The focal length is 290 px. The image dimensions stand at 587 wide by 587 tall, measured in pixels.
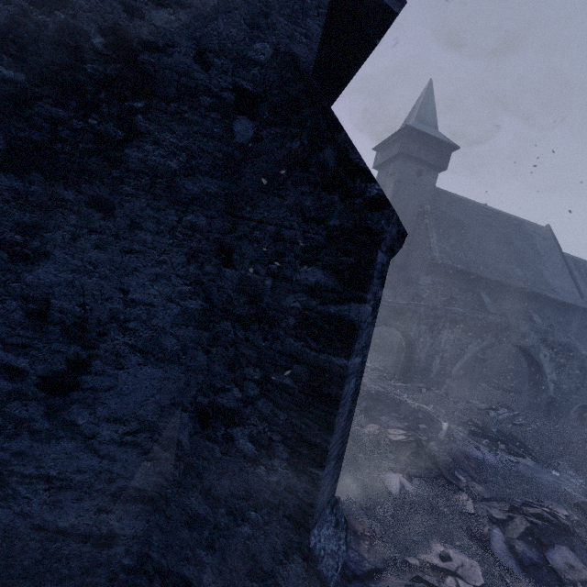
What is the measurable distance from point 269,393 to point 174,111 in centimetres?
257

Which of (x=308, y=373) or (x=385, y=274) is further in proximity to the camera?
(x=385, y=274)

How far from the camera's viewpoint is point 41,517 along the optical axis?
109 inches

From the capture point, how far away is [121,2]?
7.79 ft

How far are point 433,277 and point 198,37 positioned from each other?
18700mm

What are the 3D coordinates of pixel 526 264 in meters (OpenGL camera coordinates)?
(16.97, 2.10, -21.34)

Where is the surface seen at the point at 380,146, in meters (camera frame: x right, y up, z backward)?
(6.62, 11.25, -22.42)

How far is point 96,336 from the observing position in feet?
8.72

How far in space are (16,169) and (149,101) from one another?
1204 mm

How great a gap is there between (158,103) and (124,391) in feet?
8.53

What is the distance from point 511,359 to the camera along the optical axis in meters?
20.6

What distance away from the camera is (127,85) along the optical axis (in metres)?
2.46

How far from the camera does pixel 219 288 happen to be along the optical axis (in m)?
2.77

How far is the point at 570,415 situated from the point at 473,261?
9939 millimetres

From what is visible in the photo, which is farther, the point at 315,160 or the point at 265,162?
the point at 265,162

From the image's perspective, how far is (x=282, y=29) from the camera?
2.63 metres

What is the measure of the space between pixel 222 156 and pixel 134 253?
1.18 metres

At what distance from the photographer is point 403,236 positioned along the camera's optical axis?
2518mm

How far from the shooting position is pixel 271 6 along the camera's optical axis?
102 inches

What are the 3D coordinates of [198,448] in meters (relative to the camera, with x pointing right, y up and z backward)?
(-0.90, -1.46, -2.77)

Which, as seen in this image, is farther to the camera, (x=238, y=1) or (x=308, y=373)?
(x=238, y=1)
